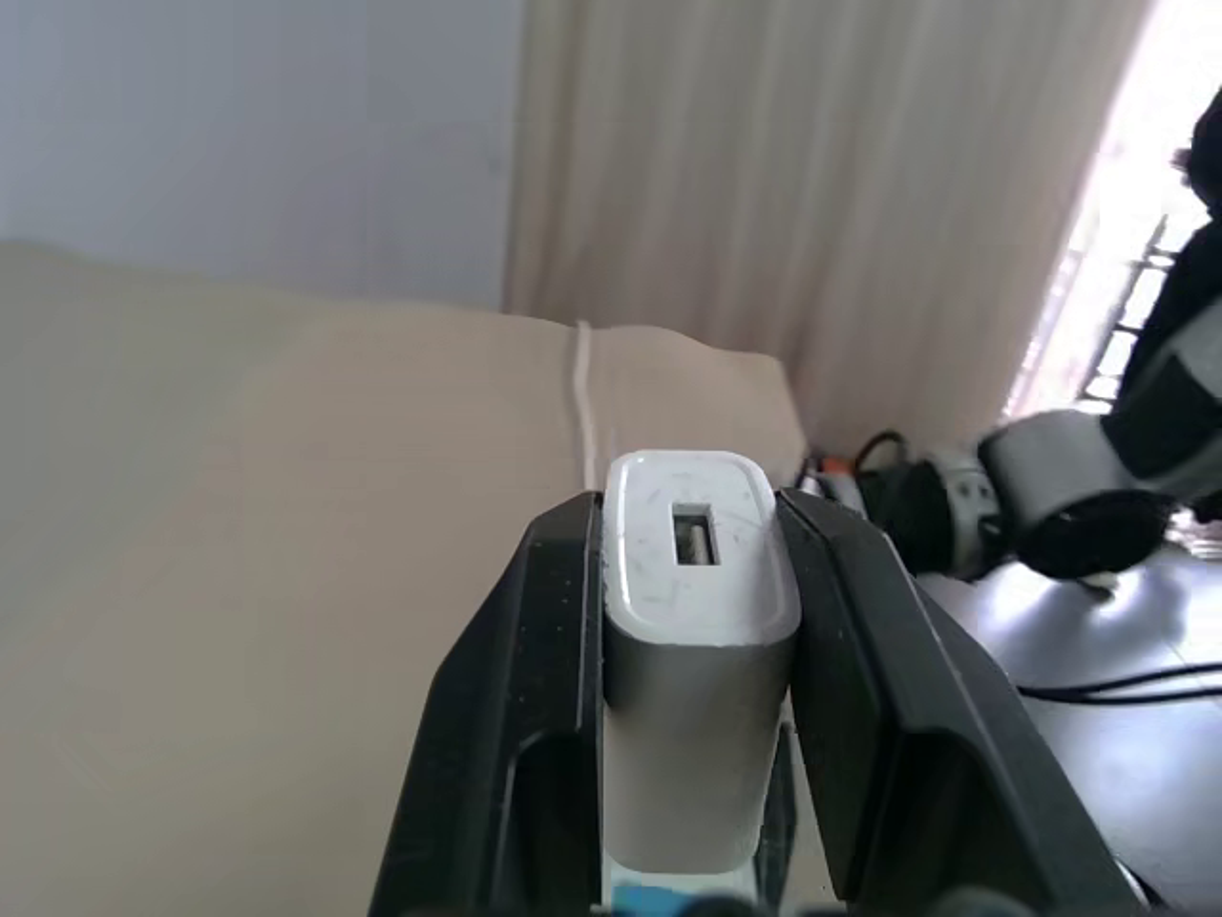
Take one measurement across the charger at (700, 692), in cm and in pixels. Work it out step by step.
True size ≈ 5.8 cm
Edges: (700, 451), (700, 874)
Apparent size = 874 - 451 = 423 px
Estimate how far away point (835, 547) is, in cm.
7.9
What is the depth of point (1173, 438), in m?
0.31
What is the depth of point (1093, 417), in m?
0.35
